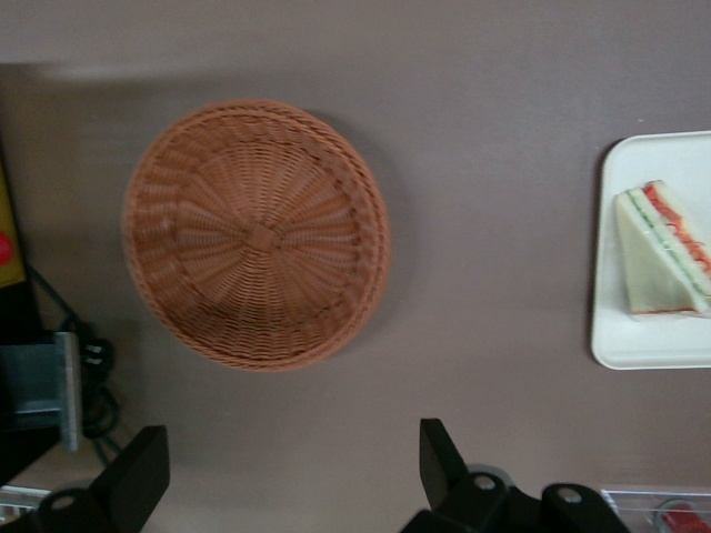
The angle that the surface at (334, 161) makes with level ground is 63°.
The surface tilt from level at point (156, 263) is 60°.
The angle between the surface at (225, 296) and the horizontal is 0°.
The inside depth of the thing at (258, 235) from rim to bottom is 1.9 inches.
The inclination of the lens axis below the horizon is 77°.
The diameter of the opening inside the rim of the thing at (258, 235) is 10.8 inches.
